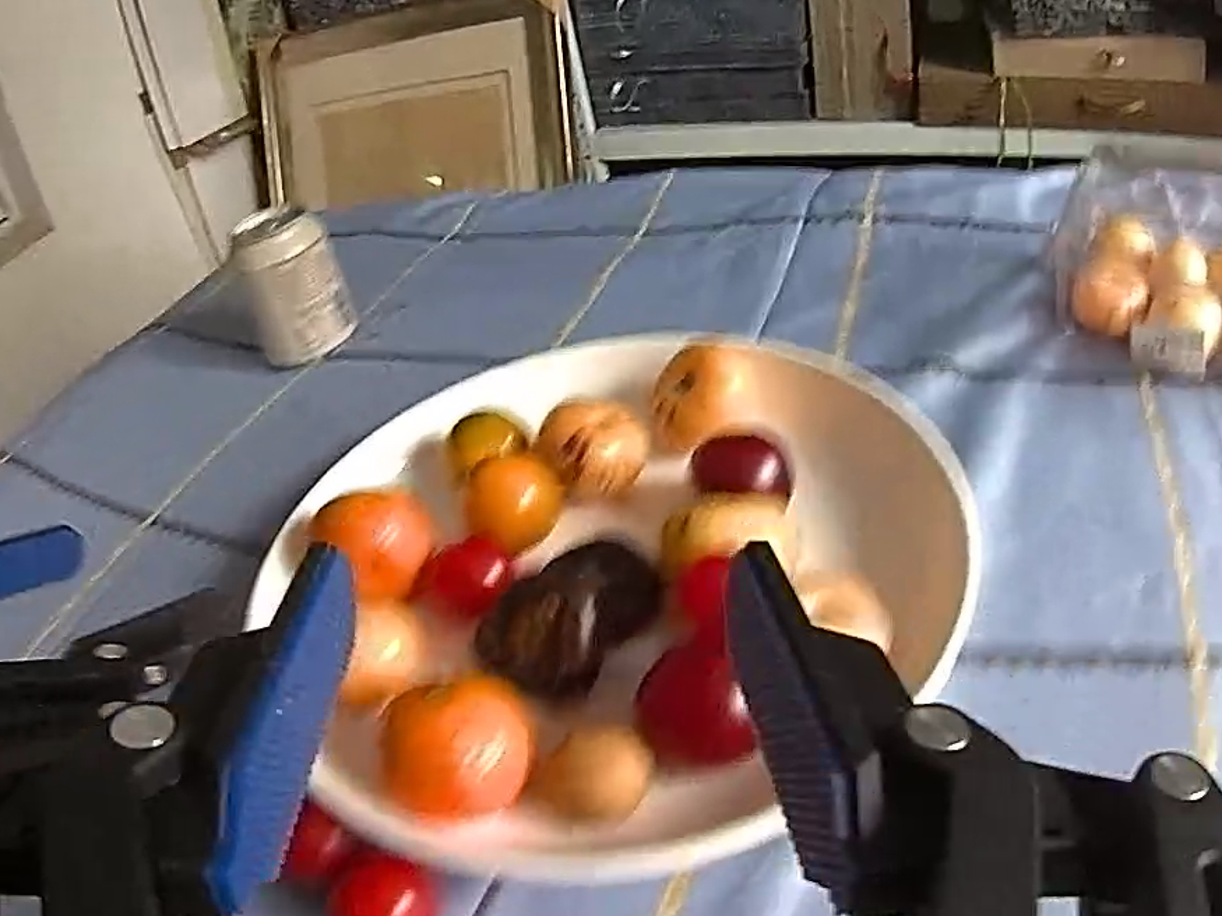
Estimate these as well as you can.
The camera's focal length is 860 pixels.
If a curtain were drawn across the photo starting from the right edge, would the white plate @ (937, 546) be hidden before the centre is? yes
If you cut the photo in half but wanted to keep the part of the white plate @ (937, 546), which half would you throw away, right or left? left
